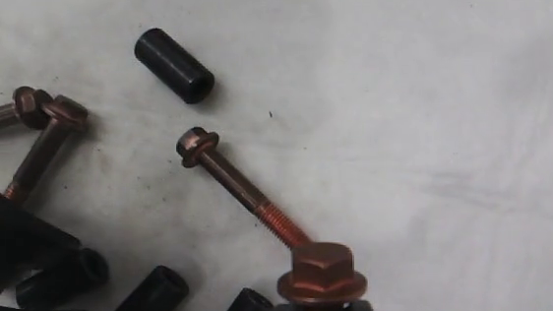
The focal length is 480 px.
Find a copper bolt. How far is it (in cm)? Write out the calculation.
Location: (69, 116)
Edge pixels: (12, 178), (76, 103)
Size in the image = √((76 − 12)² + (178 − 103)²) = 99 px
Real size ≈ 4.5 cm
Distance = focal length × real size ÷ size in the image = 480 × 4.5 ÷ 99 = 21.8 cm
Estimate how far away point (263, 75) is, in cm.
21.7
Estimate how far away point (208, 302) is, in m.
0.208
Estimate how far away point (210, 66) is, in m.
0.221
